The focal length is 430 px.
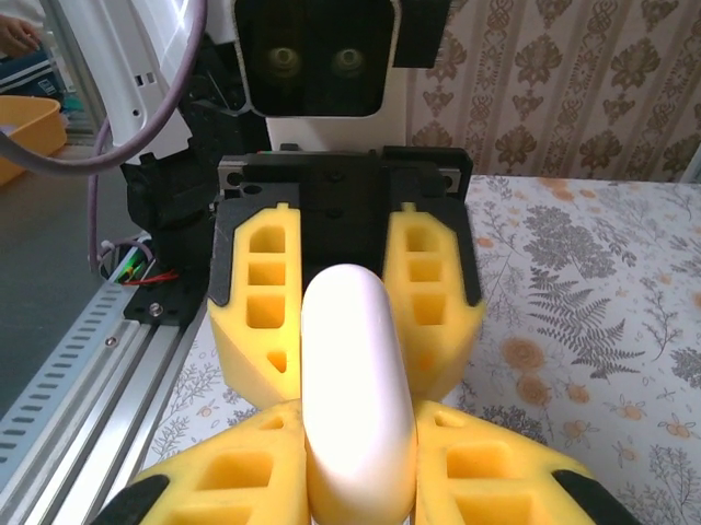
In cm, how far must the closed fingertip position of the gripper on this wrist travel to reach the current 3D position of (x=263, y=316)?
4.2

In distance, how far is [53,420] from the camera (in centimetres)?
35.3

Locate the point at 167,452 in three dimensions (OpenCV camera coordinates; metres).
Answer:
(-0.147, 0.150, 0.334)

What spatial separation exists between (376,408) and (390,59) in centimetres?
9.3

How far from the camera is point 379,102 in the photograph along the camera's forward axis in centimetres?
13.1

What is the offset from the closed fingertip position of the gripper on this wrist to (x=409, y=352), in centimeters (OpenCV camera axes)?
(1.3, -1.2, 2.0)

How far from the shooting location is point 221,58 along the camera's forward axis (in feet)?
0.809

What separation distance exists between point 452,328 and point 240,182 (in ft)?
0.297

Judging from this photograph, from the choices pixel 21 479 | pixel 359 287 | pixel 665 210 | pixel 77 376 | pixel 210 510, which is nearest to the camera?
pixel 210 510

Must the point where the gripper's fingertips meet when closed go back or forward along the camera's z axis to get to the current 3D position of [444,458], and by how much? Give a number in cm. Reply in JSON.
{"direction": "back", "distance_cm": 2.6}

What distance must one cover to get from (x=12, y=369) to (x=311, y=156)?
40.8 cm

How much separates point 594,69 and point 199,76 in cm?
62.4

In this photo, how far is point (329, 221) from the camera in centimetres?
16.7

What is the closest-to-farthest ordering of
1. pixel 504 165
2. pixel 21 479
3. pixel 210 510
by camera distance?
1. pixel 210 510
2. pixel 21 479
3. pixel 504 165

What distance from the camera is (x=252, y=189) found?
0.148 meters

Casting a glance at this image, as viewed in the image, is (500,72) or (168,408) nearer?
(168,408)

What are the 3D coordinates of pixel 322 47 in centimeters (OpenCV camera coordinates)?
(-0.8, -5.7, 11.4)

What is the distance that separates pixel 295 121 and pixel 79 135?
0.811 m

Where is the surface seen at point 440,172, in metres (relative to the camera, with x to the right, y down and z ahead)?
(0.033, -0.034, 0.163)

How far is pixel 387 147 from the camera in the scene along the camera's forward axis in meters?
0.164

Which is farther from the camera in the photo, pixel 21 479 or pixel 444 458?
pixel 21 479

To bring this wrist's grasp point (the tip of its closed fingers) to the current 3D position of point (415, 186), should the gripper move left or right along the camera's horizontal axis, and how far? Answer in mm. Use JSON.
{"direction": "right", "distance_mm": 20}

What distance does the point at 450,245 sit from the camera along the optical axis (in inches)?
5.22

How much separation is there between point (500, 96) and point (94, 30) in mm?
562

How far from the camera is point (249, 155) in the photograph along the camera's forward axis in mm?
154

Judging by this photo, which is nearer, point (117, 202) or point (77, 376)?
point (77, 376)

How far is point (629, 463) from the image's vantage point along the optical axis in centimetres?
33.0
